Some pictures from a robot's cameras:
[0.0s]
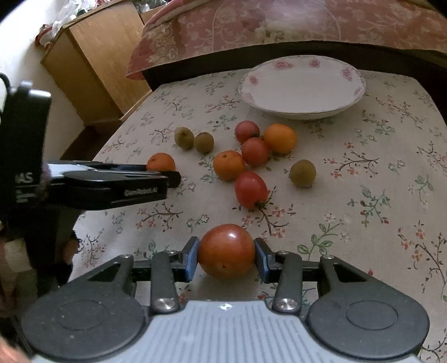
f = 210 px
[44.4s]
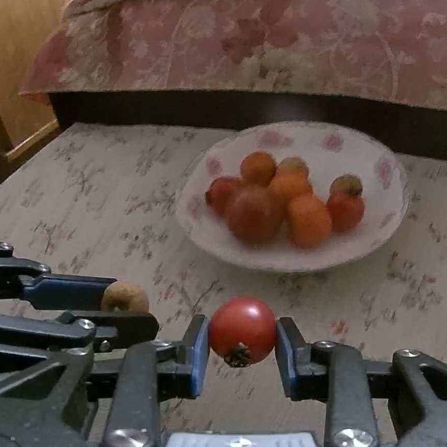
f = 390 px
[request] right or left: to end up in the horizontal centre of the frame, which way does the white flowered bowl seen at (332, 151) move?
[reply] Left.
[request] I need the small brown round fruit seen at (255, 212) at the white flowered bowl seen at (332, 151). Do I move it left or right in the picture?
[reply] Right.
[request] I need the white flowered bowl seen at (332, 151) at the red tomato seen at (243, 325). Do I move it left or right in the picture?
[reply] Left.
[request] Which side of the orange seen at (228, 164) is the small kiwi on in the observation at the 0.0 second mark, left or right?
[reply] Right.
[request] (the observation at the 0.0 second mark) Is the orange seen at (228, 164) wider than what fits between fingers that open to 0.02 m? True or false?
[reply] True.
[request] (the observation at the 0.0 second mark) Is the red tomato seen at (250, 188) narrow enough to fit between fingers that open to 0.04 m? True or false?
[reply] True.
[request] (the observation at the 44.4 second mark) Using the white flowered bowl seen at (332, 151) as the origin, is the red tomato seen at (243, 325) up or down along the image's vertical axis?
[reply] Down.
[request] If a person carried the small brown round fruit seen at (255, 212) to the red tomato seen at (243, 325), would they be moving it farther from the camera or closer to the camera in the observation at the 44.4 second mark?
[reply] Closer.
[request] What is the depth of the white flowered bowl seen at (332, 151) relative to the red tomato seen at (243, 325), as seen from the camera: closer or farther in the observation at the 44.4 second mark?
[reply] Farther.
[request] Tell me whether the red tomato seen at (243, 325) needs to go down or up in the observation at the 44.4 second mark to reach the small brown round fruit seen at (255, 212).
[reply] Up.
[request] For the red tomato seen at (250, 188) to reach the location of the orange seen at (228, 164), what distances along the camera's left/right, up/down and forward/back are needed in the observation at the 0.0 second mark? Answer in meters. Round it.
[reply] 0.02 m to the left, 0.02 m up and 0.03 m forward.
